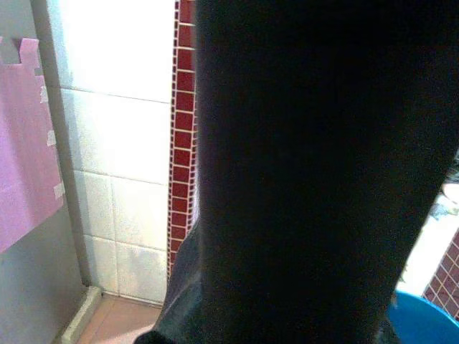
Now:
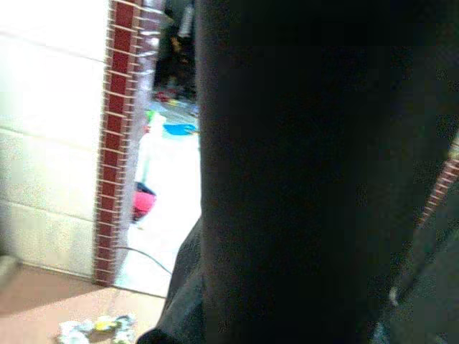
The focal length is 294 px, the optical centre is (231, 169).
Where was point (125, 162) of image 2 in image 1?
[192, 192]
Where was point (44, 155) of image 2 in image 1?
[121, 192]
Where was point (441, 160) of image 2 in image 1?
on the gripper
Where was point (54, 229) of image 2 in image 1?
[133, 260]
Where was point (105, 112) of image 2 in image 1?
[172, 147]
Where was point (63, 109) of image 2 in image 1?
[136, 149]
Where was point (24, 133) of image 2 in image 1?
[103, 174]
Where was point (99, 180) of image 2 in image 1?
[169, 211]
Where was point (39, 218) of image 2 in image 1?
[118, 251]
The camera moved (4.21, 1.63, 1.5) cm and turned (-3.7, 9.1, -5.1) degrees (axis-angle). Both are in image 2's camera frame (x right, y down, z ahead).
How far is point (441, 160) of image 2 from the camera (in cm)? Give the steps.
Same point in image 1: it moves with the camera, so can't triangulate
Depth by eye: about 6.3 cm
